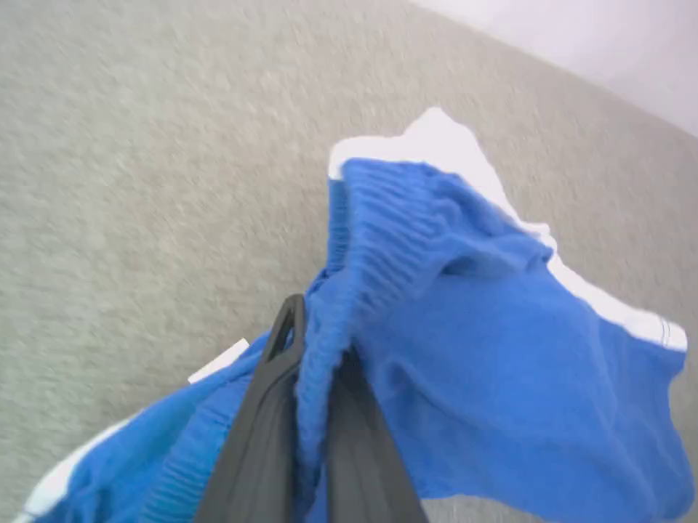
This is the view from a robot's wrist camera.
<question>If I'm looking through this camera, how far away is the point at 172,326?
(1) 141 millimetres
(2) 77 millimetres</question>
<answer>(1)</answer>
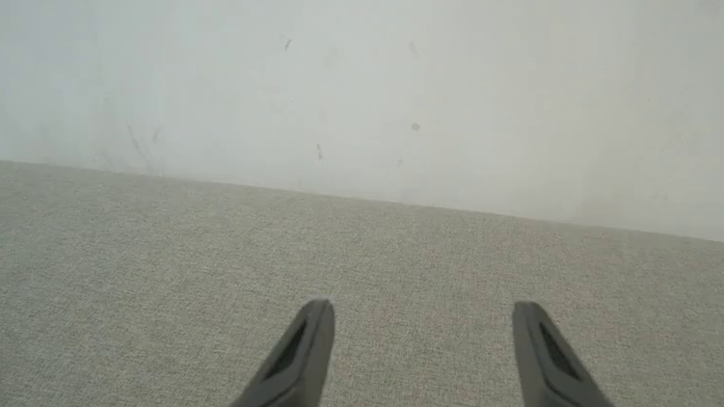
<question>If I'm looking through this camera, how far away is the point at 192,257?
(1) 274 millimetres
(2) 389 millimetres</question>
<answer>(2)</answer>
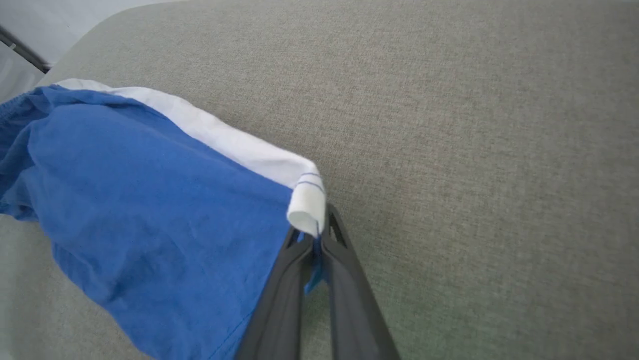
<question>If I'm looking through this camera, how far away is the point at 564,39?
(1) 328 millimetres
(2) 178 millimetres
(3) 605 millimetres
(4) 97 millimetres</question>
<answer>(2)</answer>
